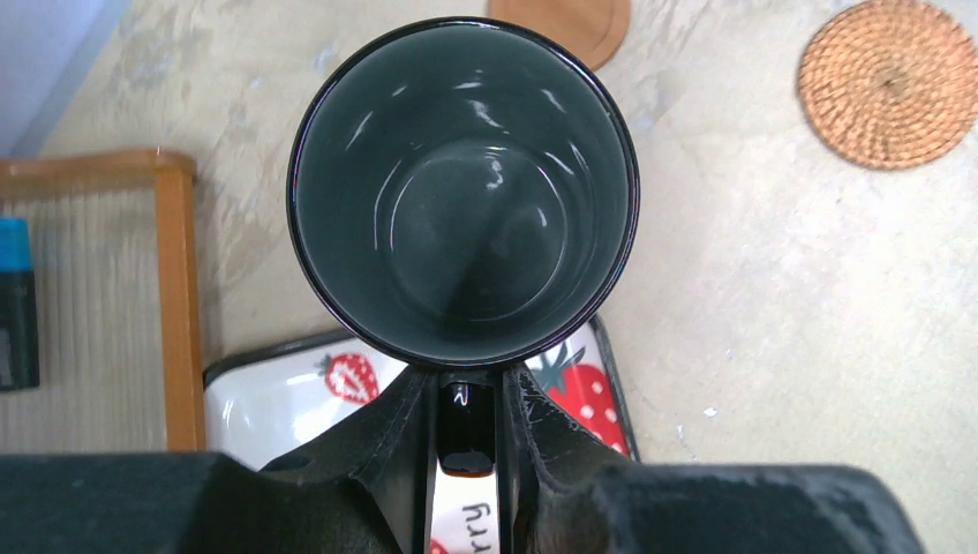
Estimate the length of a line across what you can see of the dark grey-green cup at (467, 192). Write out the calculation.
Actual size ~ 8.3 cm
Endpoints: (287, 192), (638, 192)
Size in pixels = 638 - 287 = 351 px
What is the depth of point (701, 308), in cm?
30.5
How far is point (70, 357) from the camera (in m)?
0.319
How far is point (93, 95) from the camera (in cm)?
33.4
